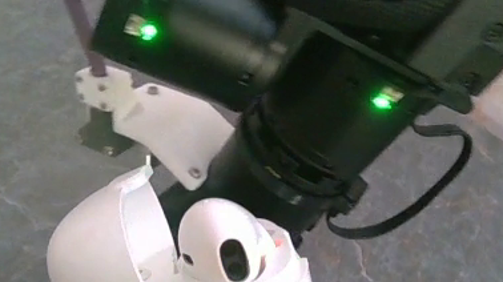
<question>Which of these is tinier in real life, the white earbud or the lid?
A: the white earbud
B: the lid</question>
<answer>A</answer>
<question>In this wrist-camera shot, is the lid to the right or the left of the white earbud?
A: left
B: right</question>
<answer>A</answer>
